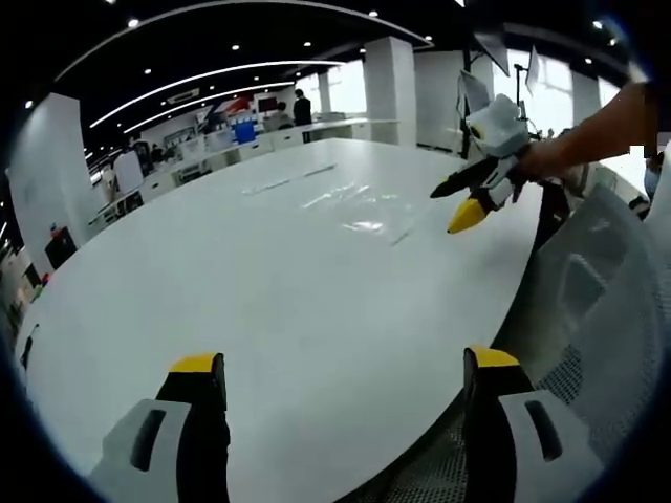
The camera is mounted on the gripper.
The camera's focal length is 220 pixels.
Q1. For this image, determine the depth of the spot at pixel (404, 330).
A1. Around 192 millimeters.

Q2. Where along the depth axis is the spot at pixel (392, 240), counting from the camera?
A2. I'd say 311 millimeters.

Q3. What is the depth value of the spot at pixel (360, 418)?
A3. I'd estimate 131 millimeters.

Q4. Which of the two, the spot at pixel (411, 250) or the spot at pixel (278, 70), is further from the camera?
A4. The spot at pixel (278, 70), it's more distant.

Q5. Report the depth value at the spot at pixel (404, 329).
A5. Maybe 193 millimeters.

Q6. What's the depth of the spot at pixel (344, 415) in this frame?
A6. 134 millimeters.

